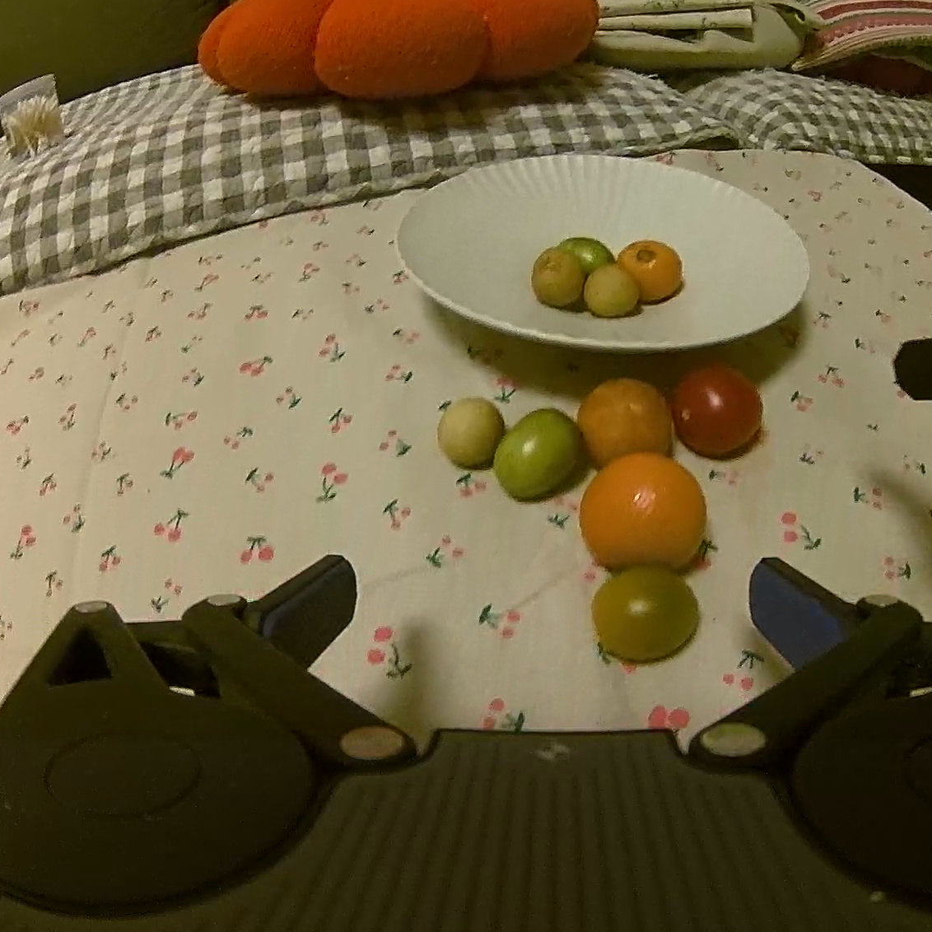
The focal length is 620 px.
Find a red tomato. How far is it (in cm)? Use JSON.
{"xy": [715, 410], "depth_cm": 23.3}
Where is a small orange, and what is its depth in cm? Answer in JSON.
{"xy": [650, 268], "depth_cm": 29.9}
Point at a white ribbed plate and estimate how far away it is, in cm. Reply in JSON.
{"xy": [468, 235], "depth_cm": 32.3}
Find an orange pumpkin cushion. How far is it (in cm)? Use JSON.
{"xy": [395, 25], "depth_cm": 35.5}
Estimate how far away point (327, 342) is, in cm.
28.3
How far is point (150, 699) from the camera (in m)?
0.06
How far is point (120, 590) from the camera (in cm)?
18.2
